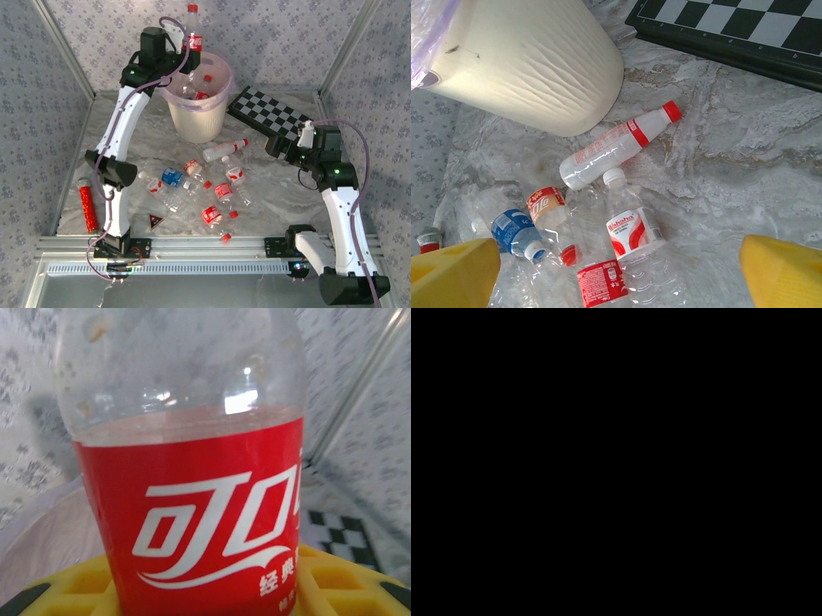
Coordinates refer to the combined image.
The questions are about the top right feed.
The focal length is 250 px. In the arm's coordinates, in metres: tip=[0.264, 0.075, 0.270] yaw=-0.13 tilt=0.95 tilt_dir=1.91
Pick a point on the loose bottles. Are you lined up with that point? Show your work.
Loose bottles: pixel (633, 234)
Where the gripper would land if lowered vertically: (735, 249)
Gap right in the image ≈ -0.102 m
Gap up in the image ≈ 0.019 m
Image right, in the arm's axes = (cos(yaw), sin(yaw)) = (cos(-0.13), sin(-0.13)) = (0.992, -0.130)
Image up, in the arm's axes = (-sin(yaw), cos(yaw)) = (0.130, 0.992)
Move = gap right × image right + gap up × image up = -0.102 × (0.992, -0.130) + 0.019 × (0.130, 0.992) = (-0.099, 0.032) m
Goal = tip + move = (0.264, 0.075) + (-0.099, 0.032) = (0.165, 0.107) m
Distance to move = √((-0.099)² + 0.032²) = 0.104 m
Lined up (within 0.02 m)? 0.104 ≥ 0.02, so no
